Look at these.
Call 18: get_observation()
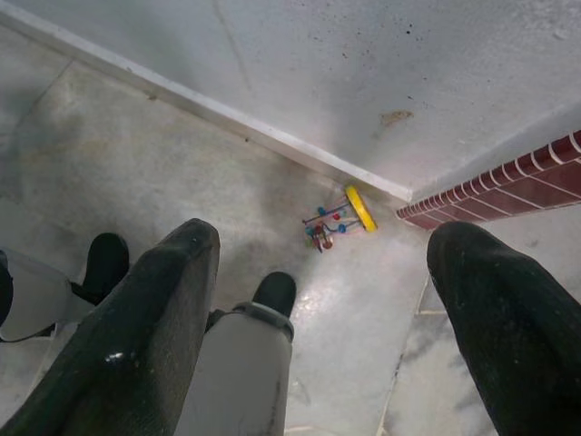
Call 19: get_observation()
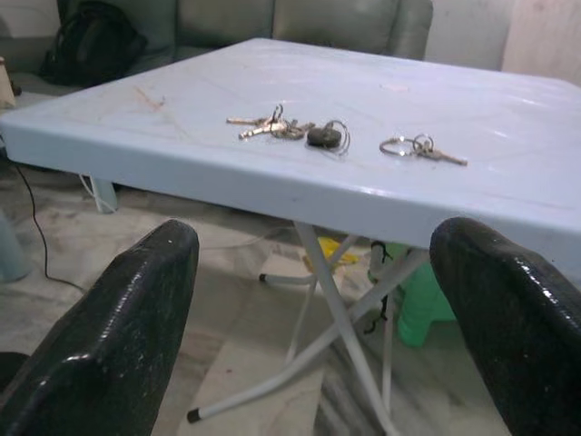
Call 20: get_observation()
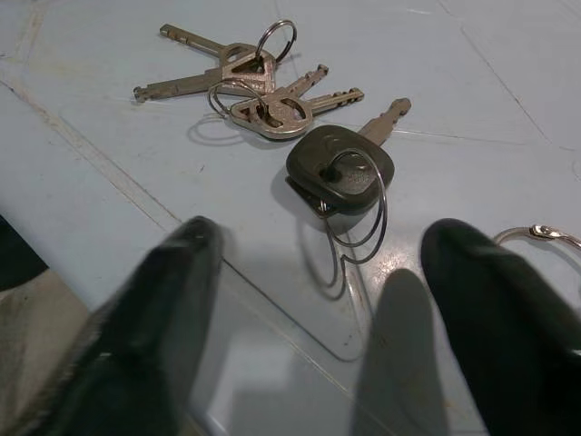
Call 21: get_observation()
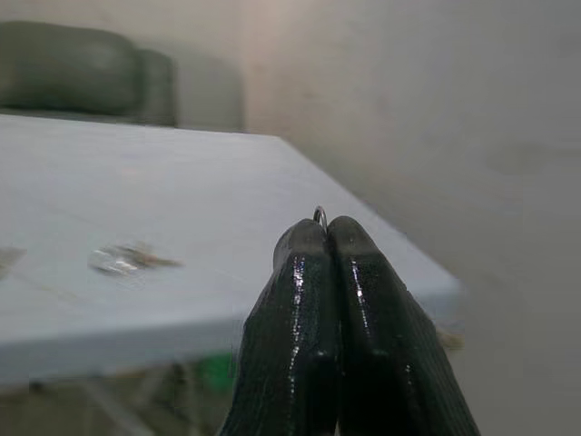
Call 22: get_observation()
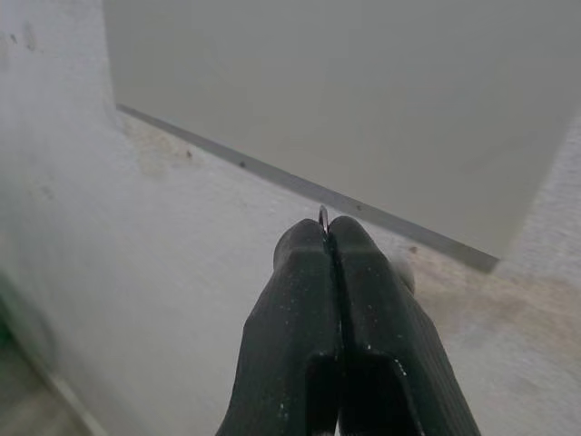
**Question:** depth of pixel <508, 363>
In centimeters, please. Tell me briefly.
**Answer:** 16.7 cm, roughly.

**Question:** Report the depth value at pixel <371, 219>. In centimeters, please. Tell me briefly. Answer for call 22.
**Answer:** I'd estimate 18.5 cm.

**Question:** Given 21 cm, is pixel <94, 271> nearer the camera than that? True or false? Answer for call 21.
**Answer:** False.

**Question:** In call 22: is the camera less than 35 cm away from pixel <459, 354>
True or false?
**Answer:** True.

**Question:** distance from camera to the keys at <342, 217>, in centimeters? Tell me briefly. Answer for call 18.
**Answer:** Roughly 64.8 cm from the viewpoint.

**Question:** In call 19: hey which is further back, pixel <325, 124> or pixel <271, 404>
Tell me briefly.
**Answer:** Pixel <271, 404>, it's more distant.

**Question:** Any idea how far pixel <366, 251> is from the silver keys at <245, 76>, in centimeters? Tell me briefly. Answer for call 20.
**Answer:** They're about 8.8 cm apart.

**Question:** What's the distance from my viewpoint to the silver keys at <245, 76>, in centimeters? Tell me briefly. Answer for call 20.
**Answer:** Estimated at 15.2 cm.

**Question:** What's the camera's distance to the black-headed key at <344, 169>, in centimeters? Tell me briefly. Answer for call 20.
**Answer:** Close to 11.7 cm.

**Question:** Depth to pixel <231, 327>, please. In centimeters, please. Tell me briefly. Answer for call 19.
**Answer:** Depth: 104.5 cm.

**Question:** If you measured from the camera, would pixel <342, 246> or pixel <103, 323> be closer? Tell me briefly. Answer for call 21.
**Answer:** Pixel <342, 246> is in front.

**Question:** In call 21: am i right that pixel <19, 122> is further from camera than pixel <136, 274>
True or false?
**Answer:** True.

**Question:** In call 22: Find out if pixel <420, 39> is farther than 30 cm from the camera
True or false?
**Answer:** False.

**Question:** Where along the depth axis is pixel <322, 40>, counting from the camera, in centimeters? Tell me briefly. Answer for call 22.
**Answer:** I'd estimate 16.6 cm.

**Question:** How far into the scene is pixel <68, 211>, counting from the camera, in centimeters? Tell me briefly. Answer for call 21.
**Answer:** That's 44.2 cm.

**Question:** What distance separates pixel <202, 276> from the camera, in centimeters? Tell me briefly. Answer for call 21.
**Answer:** Close to 34.9 cm.

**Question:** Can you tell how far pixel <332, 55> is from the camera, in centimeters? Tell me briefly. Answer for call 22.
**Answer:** Its depth is about 16.6 cm.

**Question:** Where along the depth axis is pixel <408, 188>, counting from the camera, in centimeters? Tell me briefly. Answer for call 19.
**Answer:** About 28.0 cm.

